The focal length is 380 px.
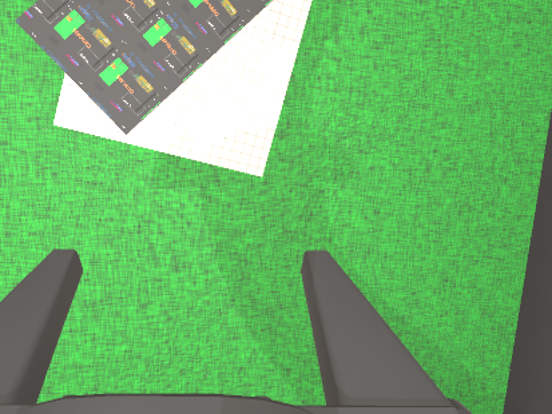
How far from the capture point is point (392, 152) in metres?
0.452

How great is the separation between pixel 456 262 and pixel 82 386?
45.5 cm

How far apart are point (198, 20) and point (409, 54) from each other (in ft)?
0.778

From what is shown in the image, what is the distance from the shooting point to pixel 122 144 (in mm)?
354

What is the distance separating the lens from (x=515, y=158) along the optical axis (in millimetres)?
508

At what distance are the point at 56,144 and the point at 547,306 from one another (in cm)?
62.6

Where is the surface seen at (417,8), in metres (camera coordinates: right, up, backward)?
(0.152, 0.217, -0.419)

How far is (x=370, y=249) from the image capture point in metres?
0.474

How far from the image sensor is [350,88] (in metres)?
0.417

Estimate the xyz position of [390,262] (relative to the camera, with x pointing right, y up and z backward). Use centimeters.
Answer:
(13.2, -6.2, -48.7)

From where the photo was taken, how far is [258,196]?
0.413m

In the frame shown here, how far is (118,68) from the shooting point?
0.322m

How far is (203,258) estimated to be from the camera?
411mm

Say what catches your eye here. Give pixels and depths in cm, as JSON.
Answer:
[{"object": "book", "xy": [149, 6], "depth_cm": 31.7}]
